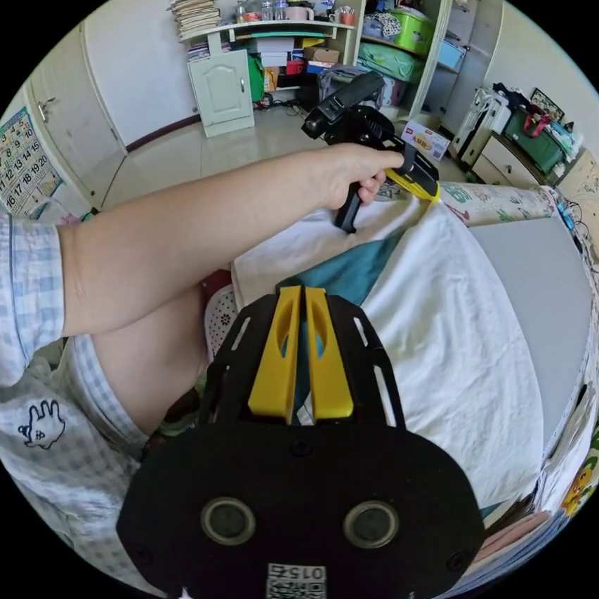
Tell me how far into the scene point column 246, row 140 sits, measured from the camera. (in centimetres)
Somewhere near 164.0 centimetres.
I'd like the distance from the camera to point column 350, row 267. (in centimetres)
Its depth is about 38.1 centimetres.
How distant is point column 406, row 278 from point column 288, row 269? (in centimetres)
Straight line: 24.4 centimetres.
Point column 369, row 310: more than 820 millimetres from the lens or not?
No.
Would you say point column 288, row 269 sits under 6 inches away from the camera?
No.
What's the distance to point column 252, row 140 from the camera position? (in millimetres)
Roughly 1638 millimetres from the viewpoint.
